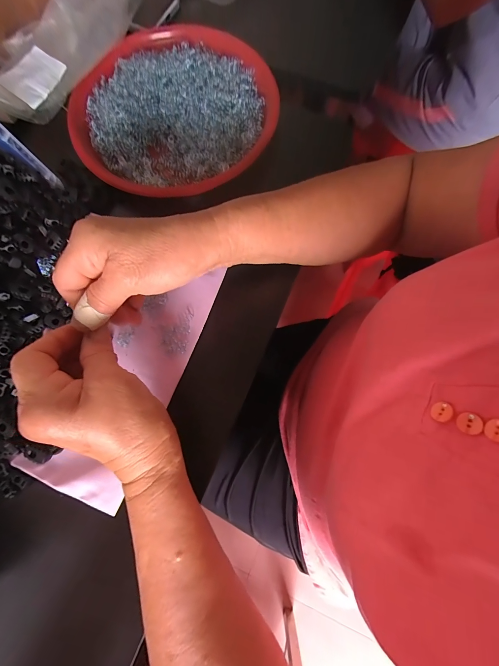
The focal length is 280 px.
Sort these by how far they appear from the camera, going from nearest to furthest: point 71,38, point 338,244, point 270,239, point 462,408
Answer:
point 462,408 → point 270,239 → point 338,244 → point 71,38

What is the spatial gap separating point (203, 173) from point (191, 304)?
0.152m

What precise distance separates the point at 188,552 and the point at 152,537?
26 mm

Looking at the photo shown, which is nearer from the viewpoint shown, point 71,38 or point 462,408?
point 462,408

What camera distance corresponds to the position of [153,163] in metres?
0.329

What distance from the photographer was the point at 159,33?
0.349 meters

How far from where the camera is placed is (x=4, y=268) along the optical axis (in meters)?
0.284

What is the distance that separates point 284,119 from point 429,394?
0.389m

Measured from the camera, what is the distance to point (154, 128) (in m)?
0.322

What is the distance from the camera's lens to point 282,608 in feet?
2.801

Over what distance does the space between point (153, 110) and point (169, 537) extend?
0.408 m

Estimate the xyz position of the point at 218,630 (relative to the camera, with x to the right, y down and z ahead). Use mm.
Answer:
(-20, 188, 179)

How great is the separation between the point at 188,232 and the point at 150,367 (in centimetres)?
14.9

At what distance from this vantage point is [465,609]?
13.5 centimetres

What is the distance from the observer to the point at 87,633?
0.762 feet

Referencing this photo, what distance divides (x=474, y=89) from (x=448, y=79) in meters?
0.063

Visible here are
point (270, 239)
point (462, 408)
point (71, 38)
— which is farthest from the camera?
point (71, 38)

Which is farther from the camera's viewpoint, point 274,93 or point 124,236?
point 274,93

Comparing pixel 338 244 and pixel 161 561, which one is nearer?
pixel 161 561

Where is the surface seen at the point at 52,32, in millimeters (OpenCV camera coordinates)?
(-217, -330, 311)

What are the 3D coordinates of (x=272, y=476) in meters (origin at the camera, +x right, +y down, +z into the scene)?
(0.029, 0.181, 0.357)

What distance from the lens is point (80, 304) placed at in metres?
0.208

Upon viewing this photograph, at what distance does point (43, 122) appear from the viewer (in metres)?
0.324
